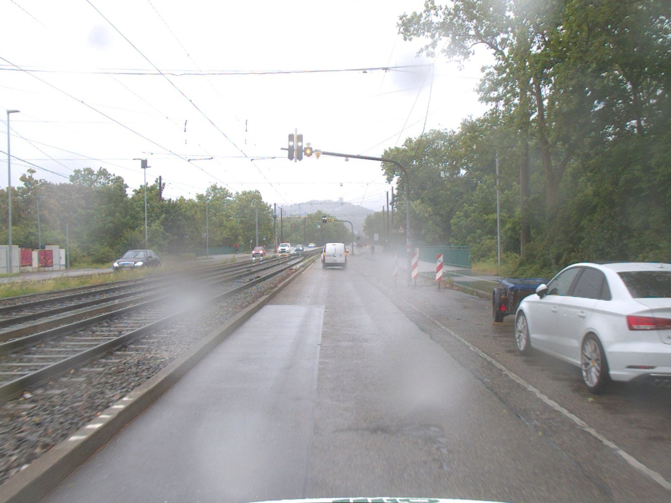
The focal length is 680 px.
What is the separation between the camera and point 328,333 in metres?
12.0

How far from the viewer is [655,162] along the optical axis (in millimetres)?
16743

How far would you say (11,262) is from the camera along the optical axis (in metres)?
40.3

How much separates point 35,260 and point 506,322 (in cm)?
3752

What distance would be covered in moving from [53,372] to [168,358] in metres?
1.36

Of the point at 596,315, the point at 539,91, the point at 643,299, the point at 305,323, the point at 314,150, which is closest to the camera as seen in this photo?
the point at 643,299

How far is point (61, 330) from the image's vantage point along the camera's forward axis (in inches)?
472

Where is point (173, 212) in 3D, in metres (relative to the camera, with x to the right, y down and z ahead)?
(-17.57, -4.05, 74.06)

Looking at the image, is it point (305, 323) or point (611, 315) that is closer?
point (611, 315)

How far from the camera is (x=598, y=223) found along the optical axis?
72.4ft

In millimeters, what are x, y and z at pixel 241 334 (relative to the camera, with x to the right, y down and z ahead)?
(-1594, 1338, 11506)

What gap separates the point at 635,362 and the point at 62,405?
222 inches

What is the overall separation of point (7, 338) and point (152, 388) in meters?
6.08

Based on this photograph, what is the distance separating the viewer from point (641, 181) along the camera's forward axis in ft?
59.4

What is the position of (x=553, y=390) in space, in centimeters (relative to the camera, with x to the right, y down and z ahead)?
(241, 146, 745)

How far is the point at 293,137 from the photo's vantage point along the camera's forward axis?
30.9 metres

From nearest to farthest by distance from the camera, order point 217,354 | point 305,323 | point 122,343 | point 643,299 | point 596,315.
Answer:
point 643,299 → point 596,315 → point 217,354 → point 122,343 → point 305,323

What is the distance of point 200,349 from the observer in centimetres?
910

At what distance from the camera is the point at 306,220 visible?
31.3 metres

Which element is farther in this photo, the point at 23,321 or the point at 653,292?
the point at 23,321

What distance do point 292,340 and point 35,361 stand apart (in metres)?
3.72

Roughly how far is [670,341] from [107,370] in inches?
250

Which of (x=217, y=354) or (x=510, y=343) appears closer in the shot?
(x=217, y=354)
